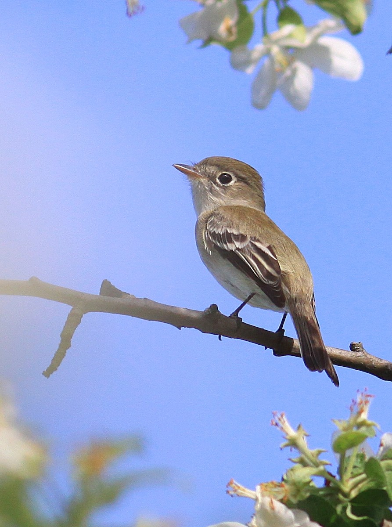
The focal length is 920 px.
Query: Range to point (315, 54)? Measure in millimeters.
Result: 318 mm
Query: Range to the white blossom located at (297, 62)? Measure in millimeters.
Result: 319 mm
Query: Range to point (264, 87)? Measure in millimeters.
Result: 319 mm
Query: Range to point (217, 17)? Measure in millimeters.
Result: 312 mm
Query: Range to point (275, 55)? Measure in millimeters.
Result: 318 mm
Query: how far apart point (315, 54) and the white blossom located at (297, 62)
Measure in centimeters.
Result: 0.7 cm
